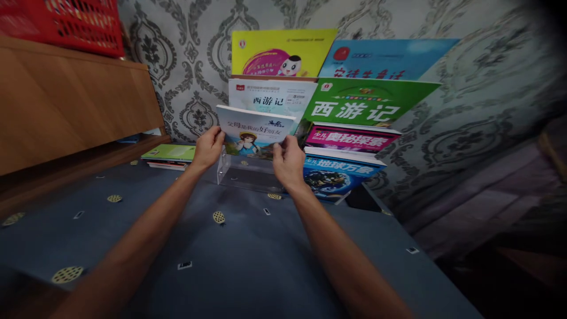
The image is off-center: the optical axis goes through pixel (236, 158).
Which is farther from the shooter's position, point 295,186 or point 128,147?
point 128,147

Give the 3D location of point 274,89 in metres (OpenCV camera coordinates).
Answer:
(0.075, -0.182, 0.277)

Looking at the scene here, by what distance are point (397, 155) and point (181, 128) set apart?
1039 mm

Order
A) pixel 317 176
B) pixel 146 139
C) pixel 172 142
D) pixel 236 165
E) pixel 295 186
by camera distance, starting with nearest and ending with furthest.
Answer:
pixel 295 186
pixel 317 176
pixel 236 165
pixel 146 139
pixel 172 142

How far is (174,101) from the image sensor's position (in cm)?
65.9

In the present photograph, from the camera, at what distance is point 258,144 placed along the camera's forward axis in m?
0.332

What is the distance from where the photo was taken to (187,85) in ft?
1.954

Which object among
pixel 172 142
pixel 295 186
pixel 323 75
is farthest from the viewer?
pixel 172 142

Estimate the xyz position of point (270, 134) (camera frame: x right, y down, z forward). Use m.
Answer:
(0.069, -0.065, 0.284)

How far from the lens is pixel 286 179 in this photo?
250 millimetres

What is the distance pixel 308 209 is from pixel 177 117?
0.751 metres

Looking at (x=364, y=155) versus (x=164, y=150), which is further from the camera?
(x=164, y=150)

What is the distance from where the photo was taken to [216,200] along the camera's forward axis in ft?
1.281

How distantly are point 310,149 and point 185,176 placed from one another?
0.907 feet

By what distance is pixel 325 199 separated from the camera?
0.404 m

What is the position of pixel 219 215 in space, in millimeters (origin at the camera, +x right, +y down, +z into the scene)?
(-42, 186, 346)

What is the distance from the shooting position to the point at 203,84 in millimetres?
581

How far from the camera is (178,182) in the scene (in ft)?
0.882

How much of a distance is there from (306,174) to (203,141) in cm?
26.7

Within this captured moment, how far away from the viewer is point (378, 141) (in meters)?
0.280

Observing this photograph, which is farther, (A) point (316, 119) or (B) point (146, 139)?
(B) point (146, 139)

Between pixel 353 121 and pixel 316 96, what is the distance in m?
0.110

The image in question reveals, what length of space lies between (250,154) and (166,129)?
615 millimetres
